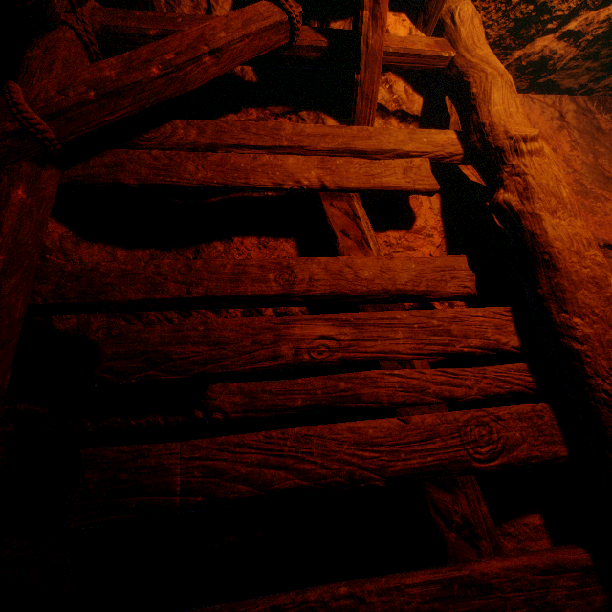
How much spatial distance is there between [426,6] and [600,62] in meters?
2.23

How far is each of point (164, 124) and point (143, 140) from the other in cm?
16

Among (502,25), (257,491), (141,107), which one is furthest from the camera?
(502,25)

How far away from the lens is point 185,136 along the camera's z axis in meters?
1.77

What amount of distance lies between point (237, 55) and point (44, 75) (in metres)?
0.99

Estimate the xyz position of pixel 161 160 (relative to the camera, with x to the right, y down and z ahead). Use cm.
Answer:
(-80, -80, 168)

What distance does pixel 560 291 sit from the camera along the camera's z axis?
1399mm

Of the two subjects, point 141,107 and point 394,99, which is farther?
point 394,99

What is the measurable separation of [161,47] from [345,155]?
1101 millimetres

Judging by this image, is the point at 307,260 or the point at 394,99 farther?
the point at 394,99

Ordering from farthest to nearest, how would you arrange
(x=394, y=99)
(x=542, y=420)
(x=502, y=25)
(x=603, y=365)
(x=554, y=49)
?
(x=554, y=49), (x=502, y=25), (x=394, y=99), (x=542, y=420), (x=603, y=365)

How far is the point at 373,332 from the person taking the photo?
1.45 metres

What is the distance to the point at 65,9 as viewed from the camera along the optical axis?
1637 mm

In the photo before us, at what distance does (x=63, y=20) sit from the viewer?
1701mm

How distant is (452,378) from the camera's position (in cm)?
142

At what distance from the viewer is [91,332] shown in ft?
5.66

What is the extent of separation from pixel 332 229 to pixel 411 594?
1.62m

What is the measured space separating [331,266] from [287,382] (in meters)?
0.61

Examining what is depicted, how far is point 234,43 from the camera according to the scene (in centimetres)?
167

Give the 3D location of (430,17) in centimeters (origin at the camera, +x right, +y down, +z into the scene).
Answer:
(86, -199, 211)

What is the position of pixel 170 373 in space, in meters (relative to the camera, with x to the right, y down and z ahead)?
(-0.56, 0.28, 1.28)

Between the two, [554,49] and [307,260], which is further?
[554,49]

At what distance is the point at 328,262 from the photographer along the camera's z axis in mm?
1557
